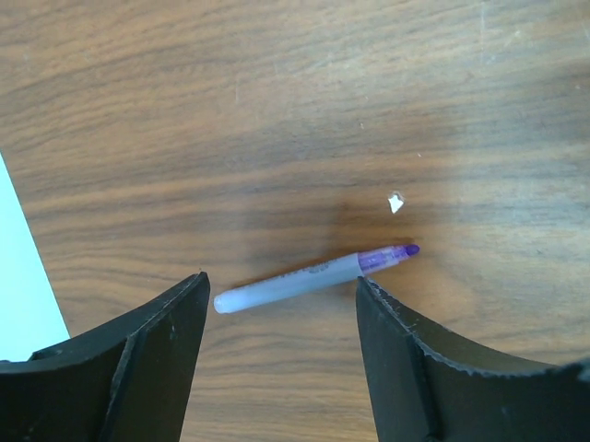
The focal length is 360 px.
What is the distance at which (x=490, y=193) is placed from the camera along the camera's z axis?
141 mm

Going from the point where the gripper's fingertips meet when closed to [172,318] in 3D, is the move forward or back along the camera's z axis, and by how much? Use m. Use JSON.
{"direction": "back", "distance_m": 0.044}

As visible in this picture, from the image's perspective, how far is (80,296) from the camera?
0.752ft

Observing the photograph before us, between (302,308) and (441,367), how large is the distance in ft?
0.41

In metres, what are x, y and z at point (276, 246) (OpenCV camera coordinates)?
(-0.012, 0.011, 0.176)

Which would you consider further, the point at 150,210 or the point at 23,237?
the point at 23,237

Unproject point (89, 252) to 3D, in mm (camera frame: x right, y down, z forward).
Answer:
(-127, 17, 215)

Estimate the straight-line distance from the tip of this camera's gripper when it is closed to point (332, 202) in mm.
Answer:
43

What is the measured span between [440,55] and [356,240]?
0.08 m

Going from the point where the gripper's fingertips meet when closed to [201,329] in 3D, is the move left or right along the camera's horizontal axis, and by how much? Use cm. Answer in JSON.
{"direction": "left", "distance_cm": 3.0}

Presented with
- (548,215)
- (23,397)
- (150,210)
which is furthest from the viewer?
(150,210)

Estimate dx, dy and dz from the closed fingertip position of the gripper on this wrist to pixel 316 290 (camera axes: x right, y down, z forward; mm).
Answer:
(16, 8, 29)

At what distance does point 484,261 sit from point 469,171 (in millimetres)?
39

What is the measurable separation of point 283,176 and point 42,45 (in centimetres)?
14.2

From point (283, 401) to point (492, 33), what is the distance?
0.666 ft

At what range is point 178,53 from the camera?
0.16m

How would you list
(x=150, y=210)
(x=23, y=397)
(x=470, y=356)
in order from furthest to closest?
(x=150, y=210) > (x=470, y=356) > (x=23, y=397)

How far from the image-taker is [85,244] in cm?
21.4

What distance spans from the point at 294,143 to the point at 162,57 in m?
0.07

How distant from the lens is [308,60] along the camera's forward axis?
0.479 feet

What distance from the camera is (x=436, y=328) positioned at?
0.300 feet

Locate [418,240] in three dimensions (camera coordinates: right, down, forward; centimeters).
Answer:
(5.1, 0.7, 15.5)

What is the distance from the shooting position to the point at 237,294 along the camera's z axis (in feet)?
0.60

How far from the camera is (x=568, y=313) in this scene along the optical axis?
14.6cm

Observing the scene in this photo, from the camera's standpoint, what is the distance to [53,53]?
0.593 ft

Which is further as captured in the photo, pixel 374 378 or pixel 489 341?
pixel 489 341

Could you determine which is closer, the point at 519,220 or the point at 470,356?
the point at 470,356
